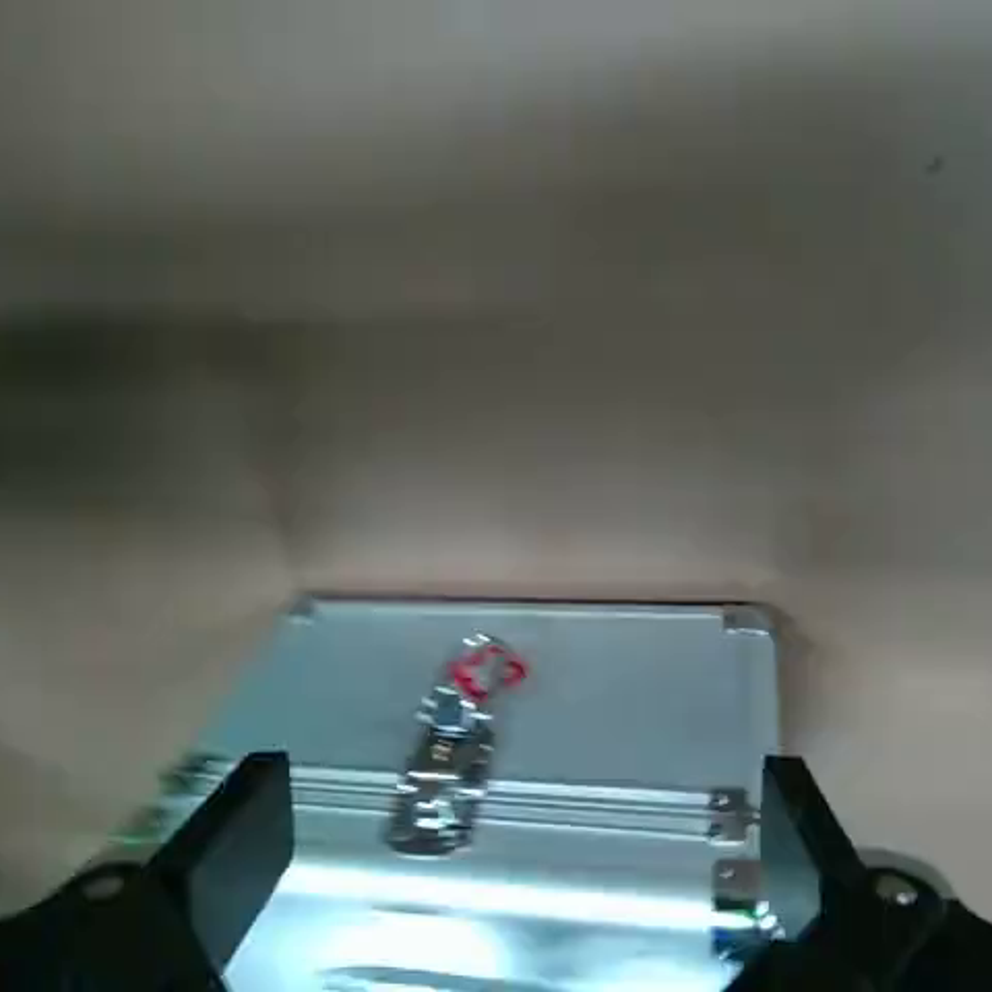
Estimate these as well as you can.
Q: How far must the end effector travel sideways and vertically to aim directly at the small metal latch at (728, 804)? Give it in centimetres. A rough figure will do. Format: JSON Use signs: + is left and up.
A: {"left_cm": -6, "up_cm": -7}
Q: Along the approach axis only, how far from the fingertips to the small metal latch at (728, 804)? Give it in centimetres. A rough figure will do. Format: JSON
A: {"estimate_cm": 12}
